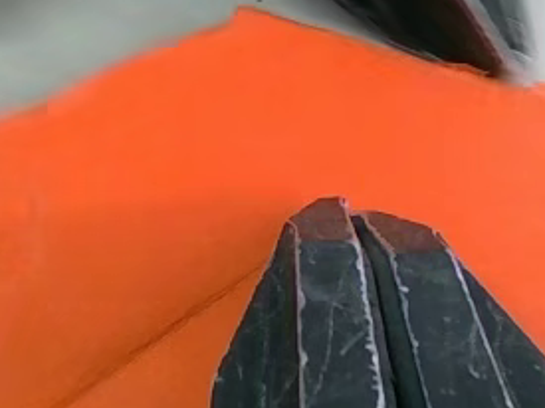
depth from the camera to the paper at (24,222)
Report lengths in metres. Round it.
0.11 meters
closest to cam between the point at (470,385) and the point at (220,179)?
the point at (470,385)
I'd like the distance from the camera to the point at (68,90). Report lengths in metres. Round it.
0.11 meters
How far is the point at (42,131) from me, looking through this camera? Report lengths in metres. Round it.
0.11 meters
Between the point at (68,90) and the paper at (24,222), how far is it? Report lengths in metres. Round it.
0.02 meters
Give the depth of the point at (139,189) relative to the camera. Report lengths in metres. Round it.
0.11 meters
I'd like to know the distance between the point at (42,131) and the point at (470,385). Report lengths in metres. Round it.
0.07 meters
